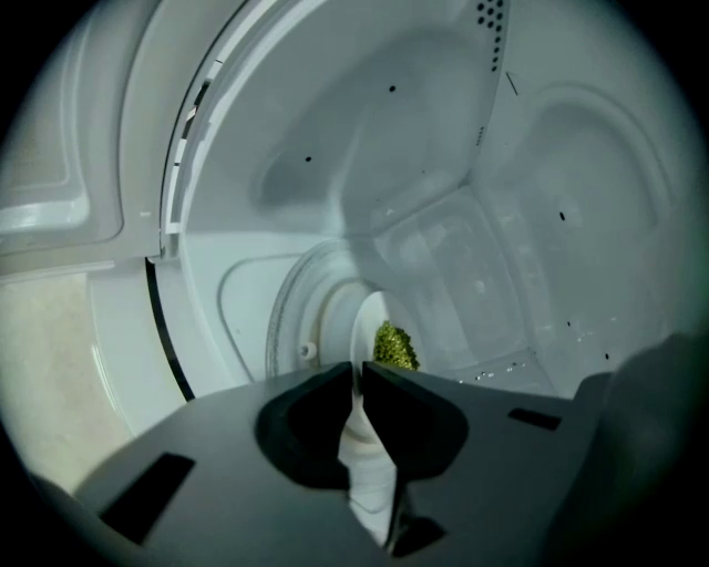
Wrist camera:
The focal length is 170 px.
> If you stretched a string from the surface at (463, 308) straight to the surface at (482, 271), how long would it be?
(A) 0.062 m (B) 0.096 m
(A)
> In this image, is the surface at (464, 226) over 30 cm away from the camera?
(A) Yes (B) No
(B)
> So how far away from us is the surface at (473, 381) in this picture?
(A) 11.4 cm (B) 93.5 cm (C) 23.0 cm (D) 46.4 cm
(C)
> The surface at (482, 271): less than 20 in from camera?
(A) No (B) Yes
(B)
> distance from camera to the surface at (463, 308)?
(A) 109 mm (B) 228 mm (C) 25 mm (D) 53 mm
(B)
